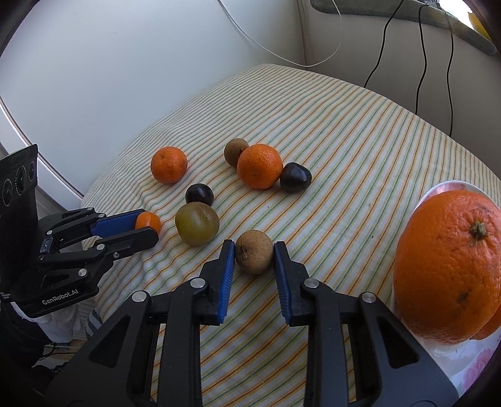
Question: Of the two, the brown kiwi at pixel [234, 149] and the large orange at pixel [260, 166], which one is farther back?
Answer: Farther: the brown kiwi

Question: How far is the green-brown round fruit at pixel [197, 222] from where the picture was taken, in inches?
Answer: Roughly 5.1 inches from the viewpoint.

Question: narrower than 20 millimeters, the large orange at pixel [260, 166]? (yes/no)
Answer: No

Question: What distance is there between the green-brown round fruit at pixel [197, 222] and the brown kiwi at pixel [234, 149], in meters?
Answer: The distance is about 0.076 meters.

